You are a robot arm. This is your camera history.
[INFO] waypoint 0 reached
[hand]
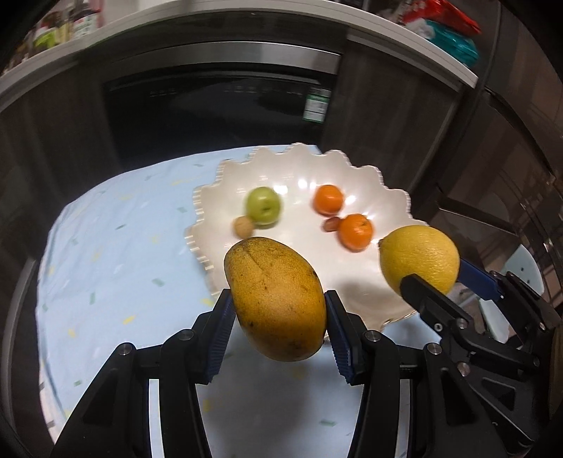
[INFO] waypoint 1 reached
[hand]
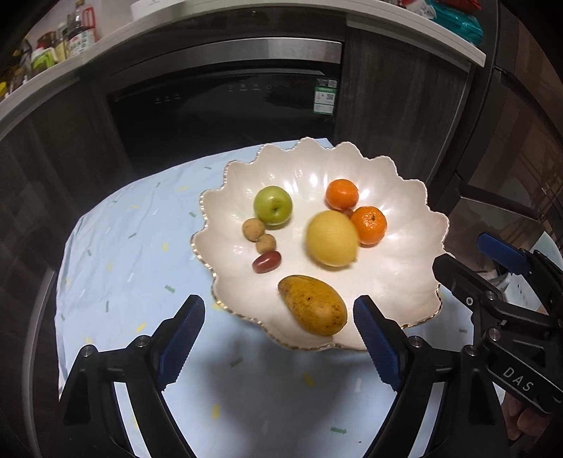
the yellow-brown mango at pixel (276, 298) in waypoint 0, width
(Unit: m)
It measures about 0.045 m.
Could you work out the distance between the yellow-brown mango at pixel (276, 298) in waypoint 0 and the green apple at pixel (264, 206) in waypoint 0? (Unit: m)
Around 0.175 m.
